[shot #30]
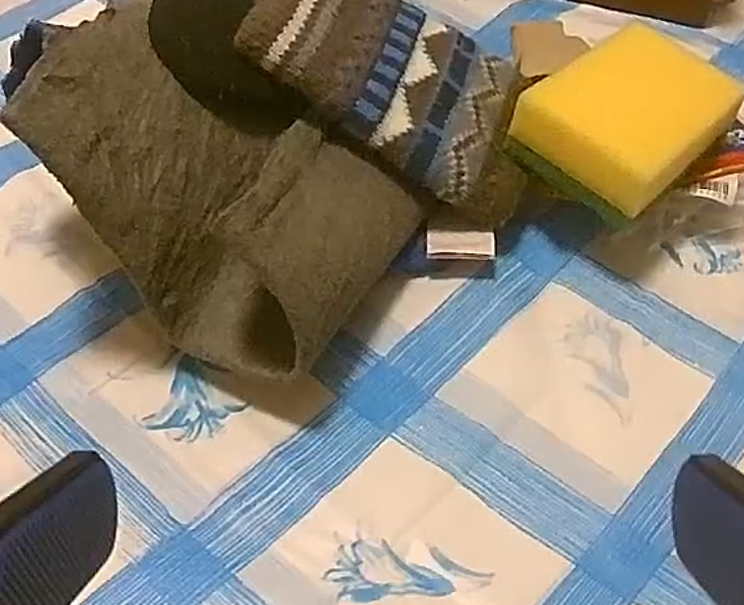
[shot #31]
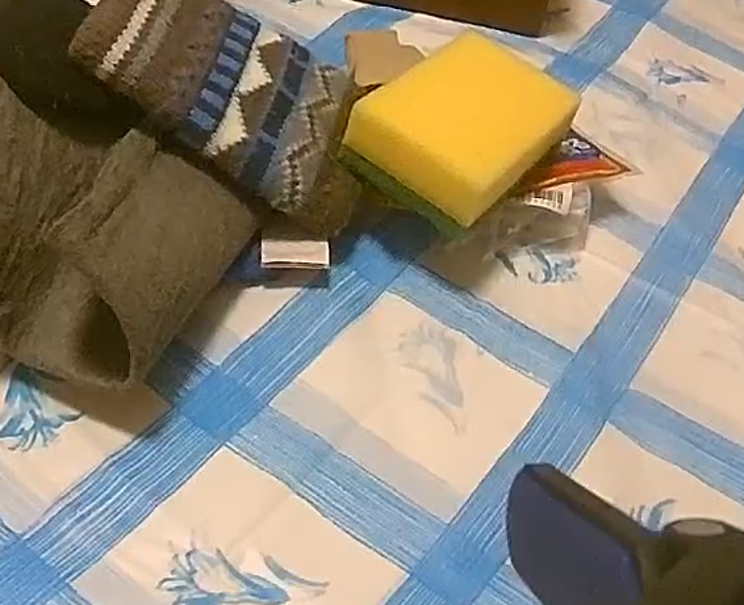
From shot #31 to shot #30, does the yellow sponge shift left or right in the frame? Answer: Right.
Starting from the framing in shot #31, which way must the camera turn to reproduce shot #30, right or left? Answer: Left.
